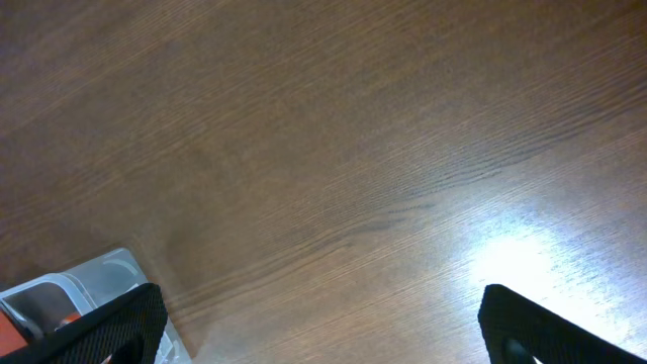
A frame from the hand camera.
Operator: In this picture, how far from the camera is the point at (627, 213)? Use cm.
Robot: roughly 34.0 cm
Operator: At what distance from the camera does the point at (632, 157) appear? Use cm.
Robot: roughly 33.1 cm
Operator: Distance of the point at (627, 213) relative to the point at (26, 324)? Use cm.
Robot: roughly 65.5 cm
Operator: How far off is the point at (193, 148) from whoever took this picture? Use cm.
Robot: roughly 34.3 cm
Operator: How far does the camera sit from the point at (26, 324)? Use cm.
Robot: roughly 35.7 cm
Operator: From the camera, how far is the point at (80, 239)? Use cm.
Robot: roughly 36.3 cm
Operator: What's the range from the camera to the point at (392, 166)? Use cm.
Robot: roughly 34.0 cm
